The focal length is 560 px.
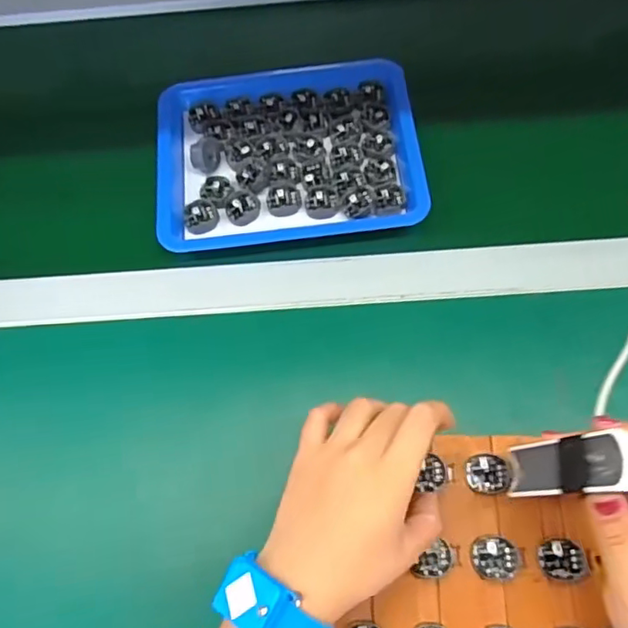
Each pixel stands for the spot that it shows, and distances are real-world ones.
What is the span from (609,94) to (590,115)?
1.99 inches

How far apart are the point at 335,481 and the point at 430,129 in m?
1.241

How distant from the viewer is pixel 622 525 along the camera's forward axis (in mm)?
273

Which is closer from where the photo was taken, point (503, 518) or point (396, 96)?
point (503, 518)

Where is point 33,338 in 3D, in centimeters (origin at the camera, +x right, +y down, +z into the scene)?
(-22.7, 2.0, 45.5)

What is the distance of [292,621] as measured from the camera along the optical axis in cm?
26.8

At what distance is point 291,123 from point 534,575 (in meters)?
0.392

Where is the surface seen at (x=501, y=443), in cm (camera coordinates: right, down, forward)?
(12.5, 8.7, 37.5)

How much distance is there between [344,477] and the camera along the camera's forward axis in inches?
11.54

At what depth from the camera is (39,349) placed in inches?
17.61

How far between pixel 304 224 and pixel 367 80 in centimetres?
15.4

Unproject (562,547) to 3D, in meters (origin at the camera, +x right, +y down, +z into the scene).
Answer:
(0.153, 0.144, 0.347)

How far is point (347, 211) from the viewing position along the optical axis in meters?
0.457

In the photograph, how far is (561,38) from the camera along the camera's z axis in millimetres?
1113

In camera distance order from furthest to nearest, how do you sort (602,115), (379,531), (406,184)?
(602,115) → (406,184) → (379,531)

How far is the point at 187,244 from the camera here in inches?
18.08

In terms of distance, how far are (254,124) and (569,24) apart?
35.20 inches

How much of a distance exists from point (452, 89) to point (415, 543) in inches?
48.02

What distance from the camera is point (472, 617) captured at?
13.39 inches

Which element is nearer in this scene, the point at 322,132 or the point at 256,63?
the point at 322,132

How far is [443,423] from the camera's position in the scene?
319mm

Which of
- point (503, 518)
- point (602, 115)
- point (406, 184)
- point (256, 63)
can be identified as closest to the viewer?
point (503, 518)

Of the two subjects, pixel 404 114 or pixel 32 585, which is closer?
pixel 32 585
